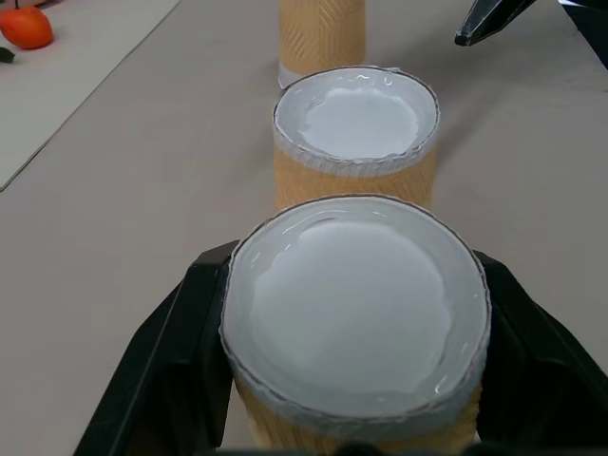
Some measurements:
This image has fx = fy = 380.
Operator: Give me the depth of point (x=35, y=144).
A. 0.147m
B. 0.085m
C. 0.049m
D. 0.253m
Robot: D
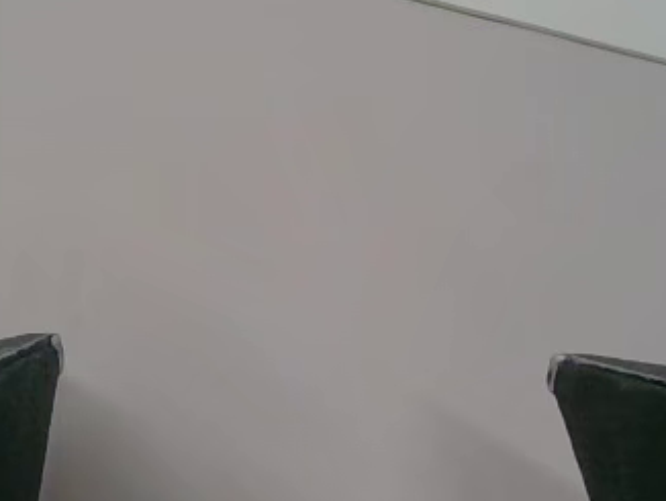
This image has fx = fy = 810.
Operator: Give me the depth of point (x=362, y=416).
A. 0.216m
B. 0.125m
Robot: B
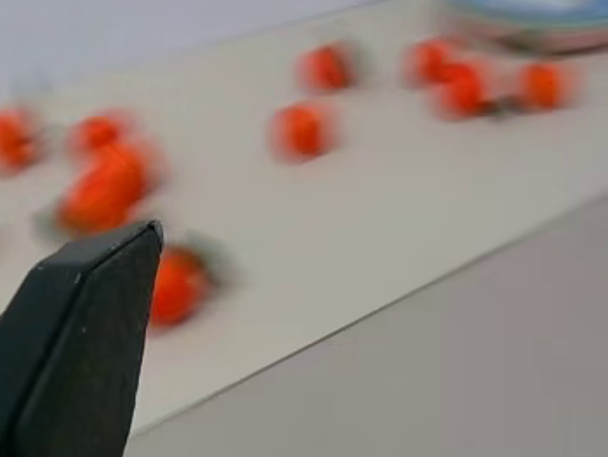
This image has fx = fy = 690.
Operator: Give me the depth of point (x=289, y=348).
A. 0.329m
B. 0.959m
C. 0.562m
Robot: A
